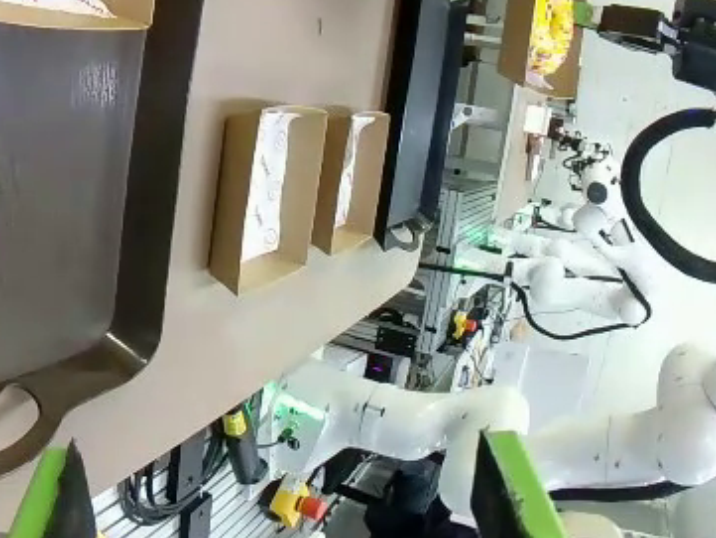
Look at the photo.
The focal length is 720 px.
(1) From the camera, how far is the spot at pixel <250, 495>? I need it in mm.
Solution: 1144
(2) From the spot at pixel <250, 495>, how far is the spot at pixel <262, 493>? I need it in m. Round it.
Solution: 0.07
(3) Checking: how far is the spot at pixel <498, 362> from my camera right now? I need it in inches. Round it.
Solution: 123
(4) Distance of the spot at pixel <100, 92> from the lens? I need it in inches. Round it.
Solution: 15
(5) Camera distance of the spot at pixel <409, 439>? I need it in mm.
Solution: 1113
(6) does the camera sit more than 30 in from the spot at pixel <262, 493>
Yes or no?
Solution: Yes
